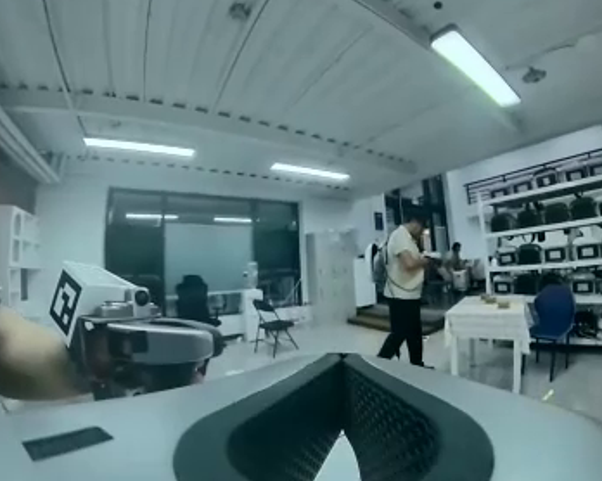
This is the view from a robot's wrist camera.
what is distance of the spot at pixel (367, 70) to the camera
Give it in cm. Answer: Its depth is about 198.6 centimeters.
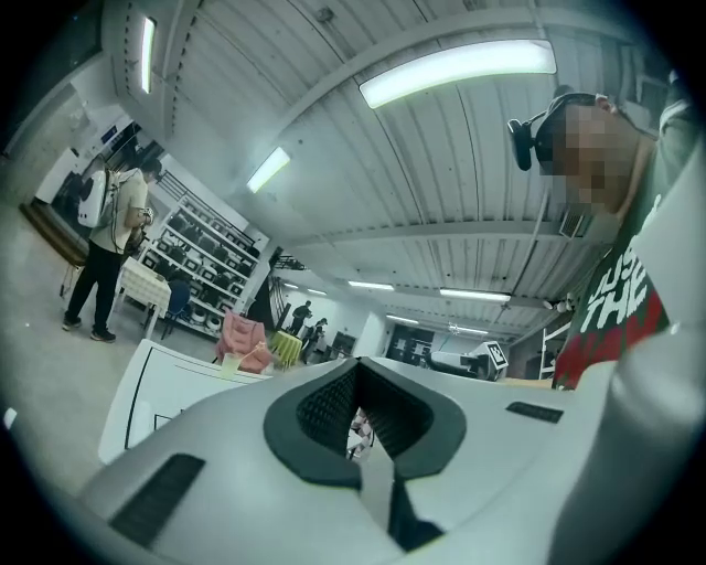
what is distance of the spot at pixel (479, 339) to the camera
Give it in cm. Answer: Its depth is about 462.5 centimeters.
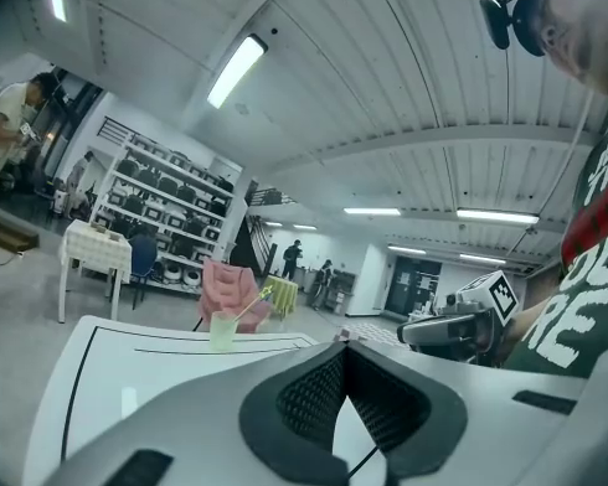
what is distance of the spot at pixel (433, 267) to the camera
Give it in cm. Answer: Its depth is about 443.9 centimeters.
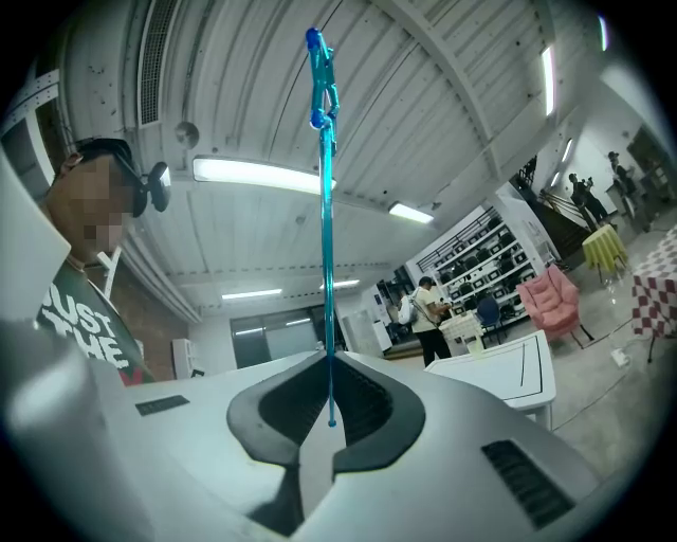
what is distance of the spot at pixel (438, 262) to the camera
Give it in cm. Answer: Its depth is about 354.7 centimeters.
